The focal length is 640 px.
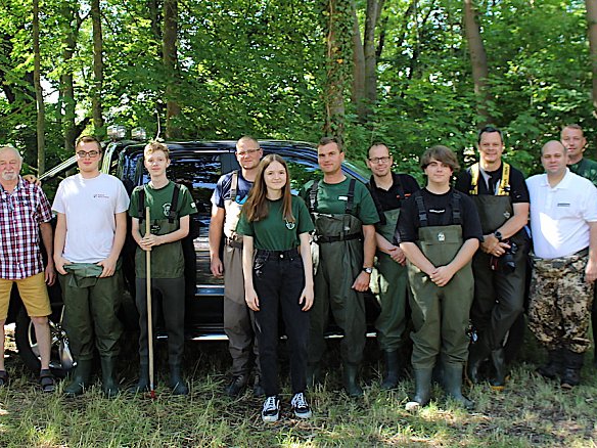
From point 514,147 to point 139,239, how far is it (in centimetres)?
574

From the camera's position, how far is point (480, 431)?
386cm

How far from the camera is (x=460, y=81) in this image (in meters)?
10.4

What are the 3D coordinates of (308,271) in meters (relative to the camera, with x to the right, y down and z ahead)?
(0.06, 0.30, 4.01)

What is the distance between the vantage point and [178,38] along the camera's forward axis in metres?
8.58

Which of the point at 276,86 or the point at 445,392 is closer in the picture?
the point at 445,392

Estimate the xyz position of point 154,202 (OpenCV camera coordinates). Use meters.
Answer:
(-0.96, -0.15, 4.26)

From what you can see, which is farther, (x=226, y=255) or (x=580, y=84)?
(x=580, y=84)

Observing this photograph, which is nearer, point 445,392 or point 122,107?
point 445,392

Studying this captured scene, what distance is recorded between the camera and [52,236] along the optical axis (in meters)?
4.51

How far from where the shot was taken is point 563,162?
14.3 feet

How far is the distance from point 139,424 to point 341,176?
80.0 inches

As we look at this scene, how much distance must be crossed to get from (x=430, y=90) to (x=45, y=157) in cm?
607

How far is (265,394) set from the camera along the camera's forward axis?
165 inches

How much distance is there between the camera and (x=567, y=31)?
8.86m

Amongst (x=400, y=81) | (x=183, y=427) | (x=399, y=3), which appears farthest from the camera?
(x=399, y=3)

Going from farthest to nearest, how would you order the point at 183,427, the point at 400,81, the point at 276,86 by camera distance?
the point at 400,81 → the point at 276,86 → the point at 183,427

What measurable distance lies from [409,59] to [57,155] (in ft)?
24.6

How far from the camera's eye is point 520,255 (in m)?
4.43

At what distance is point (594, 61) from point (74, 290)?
22.7 ft

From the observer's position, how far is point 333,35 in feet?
20.0

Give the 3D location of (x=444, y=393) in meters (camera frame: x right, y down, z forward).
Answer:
(0.98, 1.14, 4.37)

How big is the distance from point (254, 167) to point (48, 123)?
711 cm
